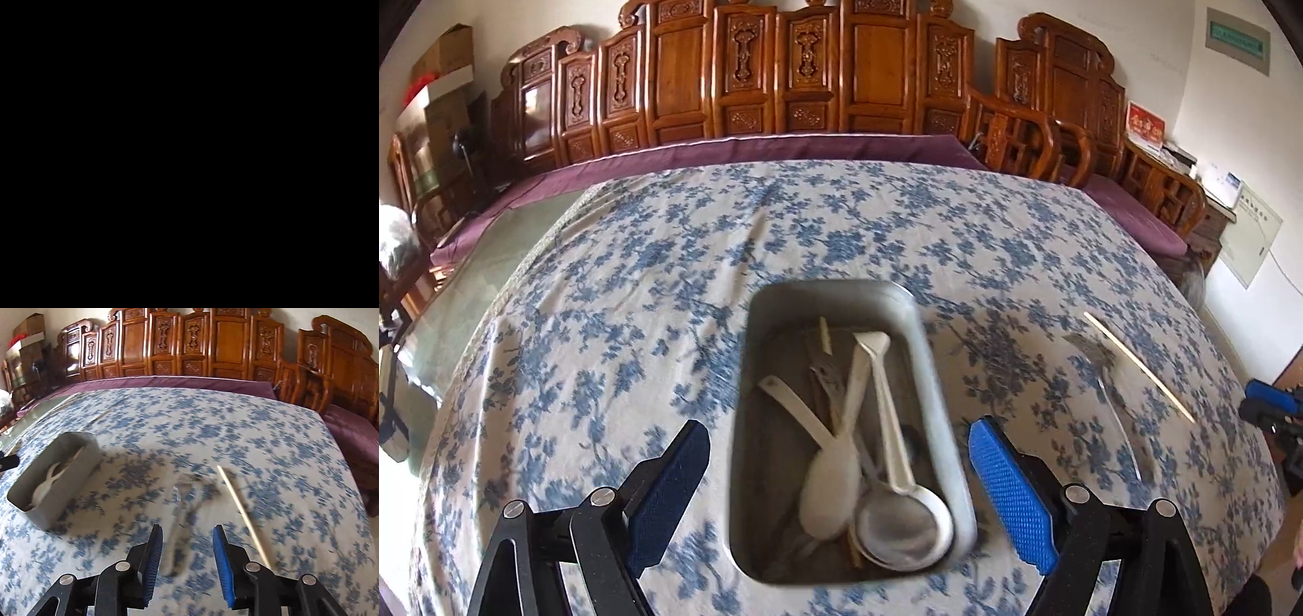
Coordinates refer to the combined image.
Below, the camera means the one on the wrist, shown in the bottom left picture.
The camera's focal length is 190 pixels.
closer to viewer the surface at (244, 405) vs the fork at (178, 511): the fork at (178, 511)
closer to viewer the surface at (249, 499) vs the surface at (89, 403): the surface at (249, 499)
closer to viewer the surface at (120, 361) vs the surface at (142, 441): the surface at (142, 441)
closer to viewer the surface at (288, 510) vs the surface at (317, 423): the surface at (288, 510)
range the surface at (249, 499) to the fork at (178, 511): 0.111m
